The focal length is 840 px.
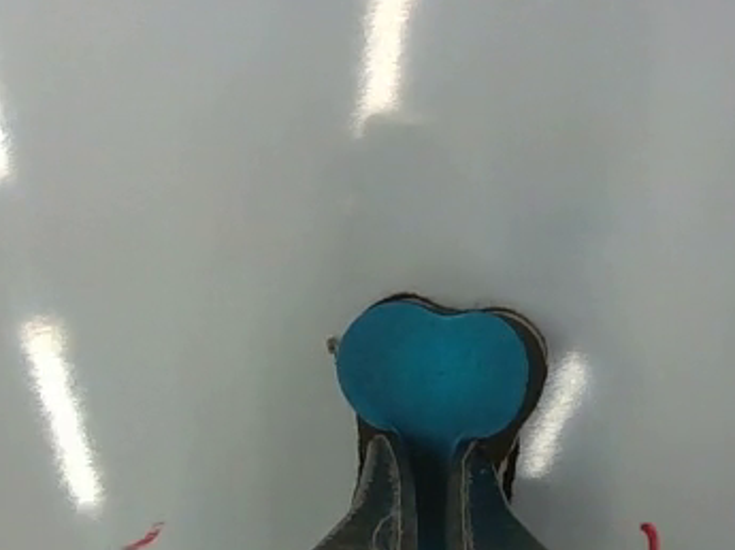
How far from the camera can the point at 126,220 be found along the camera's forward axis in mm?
163

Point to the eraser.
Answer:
(435, 371)

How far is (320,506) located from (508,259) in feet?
0.203

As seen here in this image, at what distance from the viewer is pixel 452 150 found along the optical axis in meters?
0.158

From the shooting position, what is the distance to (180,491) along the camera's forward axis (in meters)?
0.167

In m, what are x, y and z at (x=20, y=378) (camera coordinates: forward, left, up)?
(0.167, 0.067, -0.020)

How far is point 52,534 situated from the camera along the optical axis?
170 millimetres

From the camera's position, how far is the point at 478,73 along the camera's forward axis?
0.156 metres

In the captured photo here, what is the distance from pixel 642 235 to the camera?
158 mm

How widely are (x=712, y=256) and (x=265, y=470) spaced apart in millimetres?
97

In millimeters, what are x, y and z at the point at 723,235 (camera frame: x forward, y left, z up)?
(157, -69, 8)

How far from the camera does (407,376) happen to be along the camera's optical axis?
0.140 m

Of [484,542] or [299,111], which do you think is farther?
[299,111]

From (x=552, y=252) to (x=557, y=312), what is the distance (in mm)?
12

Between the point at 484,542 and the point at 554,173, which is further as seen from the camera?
the point at 554,173

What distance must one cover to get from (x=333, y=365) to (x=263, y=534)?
0.038 meters

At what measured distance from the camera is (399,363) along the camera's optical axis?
140 millimetres
